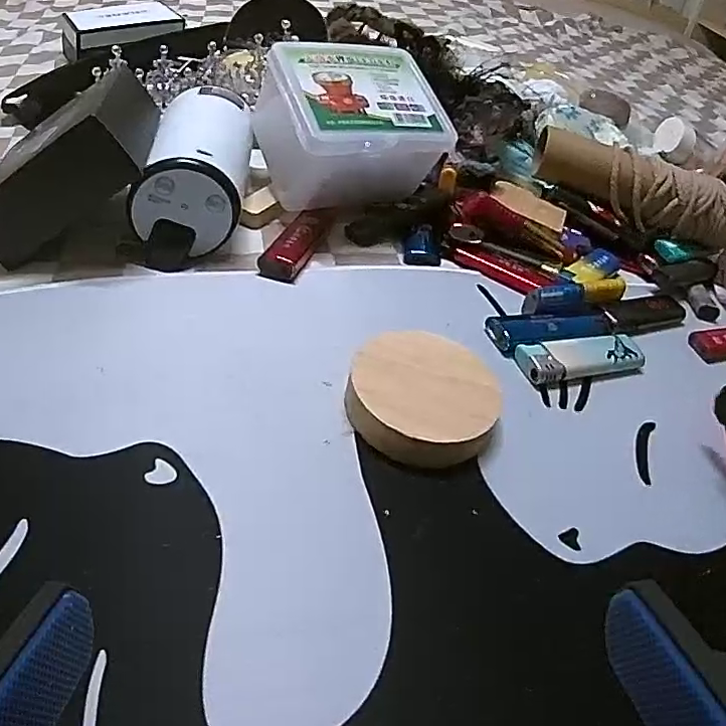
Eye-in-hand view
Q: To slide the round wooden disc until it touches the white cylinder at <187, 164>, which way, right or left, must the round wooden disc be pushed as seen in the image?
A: left
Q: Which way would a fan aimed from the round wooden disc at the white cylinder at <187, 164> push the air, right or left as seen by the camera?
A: left
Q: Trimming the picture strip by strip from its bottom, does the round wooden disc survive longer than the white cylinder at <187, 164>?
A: no
